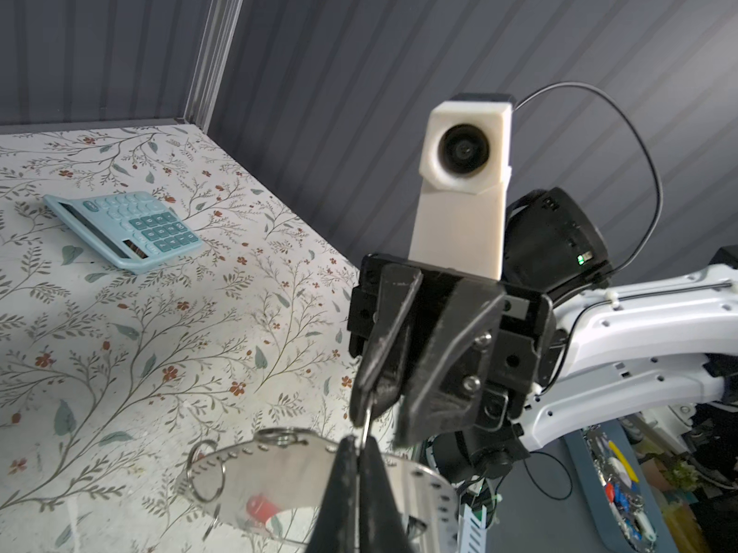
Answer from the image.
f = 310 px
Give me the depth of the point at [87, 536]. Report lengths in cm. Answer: about 23.6 cm
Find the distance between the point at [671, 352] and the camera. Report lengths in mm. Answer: about 287 mm
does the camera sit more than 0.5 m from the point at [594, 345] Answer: no
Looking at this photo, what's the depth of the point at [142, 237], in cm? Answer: about 40.5 cm
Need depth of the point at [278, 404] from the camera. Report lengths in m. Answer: about 0.393 m
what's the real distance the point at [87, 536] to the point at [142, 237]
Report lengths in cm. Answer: about 30.4 cm
